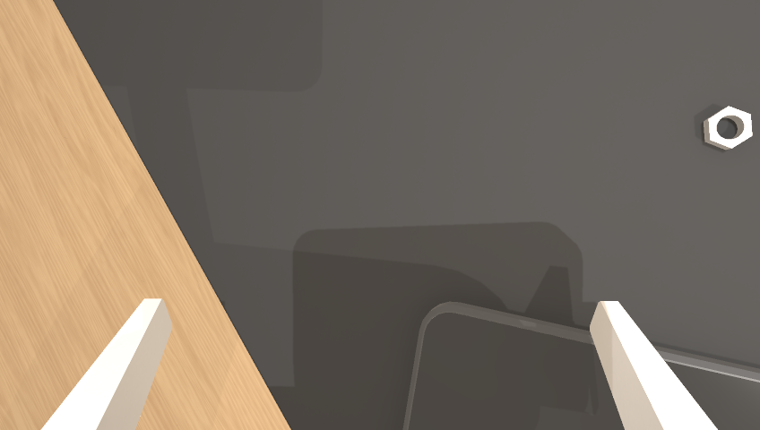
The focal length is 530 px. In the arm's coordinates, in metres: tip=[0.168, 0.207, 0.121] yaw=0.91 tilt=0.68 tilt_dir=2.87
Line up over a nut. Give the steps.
Nut: pixel (741, 124)
Going straight down, the gripper lands at: (413, 289)
Error right in the image ≈ 0.090 m
Error up in the image ≈ 0.049 m
Image right, in the arm's axes = (cos(yaw), sin(yaw)) = (cos(0.91), sin(0.91)) = (0.614, 0.790)
Image up, in the arm's axes = (-sin(yaw), cos(yaw)) = (-0.790, 0.614)
Move = error right × image right + error up × image up = 0.090 × (0.614, 0.790) + 0.049 × (-0.790, 0.614) = (0.017, 0.101) m
Goal = tip + move = (0.168, 0.207) + (0.017, 0.101) = (0.185, 0.308) m
Distance to move = √(0.017² + 0.101²) = 0.102 m
Lined up before the move (within 0.02 m)? 0.102 ≥ 0.02, so no
